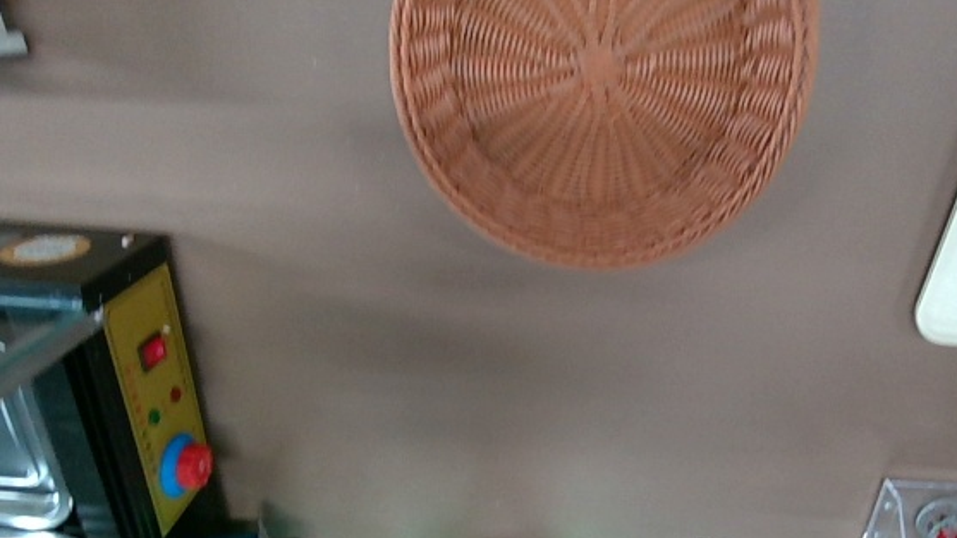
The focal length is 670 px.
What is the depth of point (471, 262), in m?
0.58
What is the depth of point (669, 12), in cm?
47.8
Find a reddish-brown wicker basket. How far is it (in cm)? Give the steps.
Position in the image: (605, 71)
Edges: (394, 91), (808, 91)
Apparent span = 808 - 394 = 414 px
Actual span: about 28.7 cm
Distance = focal length * actual span / apparent span = 670 * 28.7 / 414 = 46.4 cm
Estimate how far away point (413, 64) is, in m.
0.47
